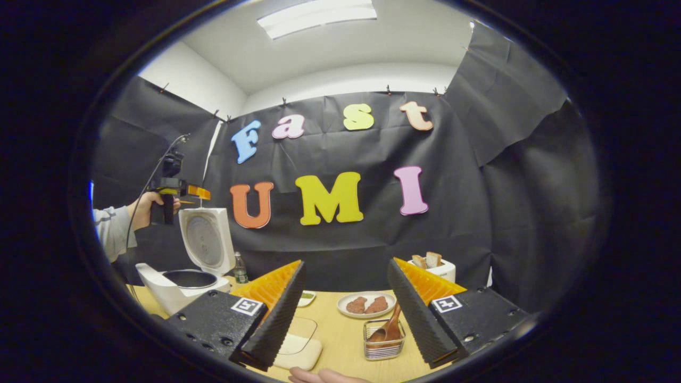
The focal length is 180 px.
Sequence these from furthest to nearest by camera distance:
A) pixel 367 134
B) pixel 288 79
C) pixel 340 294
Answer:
pixel 288 79 > pixel 367 134 > pixel 340 294

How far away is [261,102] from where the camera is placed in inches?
61.60

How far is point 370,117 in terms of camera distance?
1.045m

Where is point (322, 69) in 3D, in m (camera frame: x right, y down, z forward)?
(-0.272, -1.823, 1.635)

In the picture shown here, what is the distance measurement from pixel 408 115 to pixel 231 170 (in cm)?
126.0

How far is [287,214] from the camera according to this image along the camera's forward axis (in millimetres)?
921

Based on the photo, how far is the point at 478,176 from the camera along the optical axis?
0.800 meters

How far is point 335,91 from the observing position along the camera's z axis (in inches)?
48.36

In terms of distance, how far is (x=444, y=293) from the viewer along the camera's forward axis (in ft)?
0.248

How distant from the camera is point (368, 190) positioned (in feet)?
3.053

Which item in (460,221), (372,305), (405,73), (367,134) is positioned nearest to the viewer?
(372,305)

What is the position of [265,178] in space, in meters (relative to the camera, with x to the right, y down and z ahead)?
(-0.457, -0.102, 0.935)

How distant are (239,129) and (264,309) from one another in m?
1.442

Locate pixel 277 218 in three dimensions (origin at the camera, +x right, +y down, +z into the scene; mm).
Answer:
(-367, 154, 907)

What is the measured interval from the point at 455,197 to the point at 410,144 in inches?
17.86

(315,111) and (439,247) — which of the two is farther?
(315,111)

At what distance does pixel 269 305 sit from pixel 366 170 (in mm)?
913

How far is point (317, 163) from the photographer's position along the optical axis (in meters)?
0.985

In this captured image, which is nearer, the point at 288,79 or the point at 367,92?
the point at 367,92

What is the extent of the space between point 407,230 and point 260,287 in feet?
2.849

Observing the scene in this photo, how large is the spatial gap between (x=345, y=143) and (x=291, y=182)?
16.08 inches

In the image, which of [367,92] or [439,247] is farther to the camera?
[367,92]

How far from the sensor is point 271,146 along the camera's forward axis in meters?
0.996
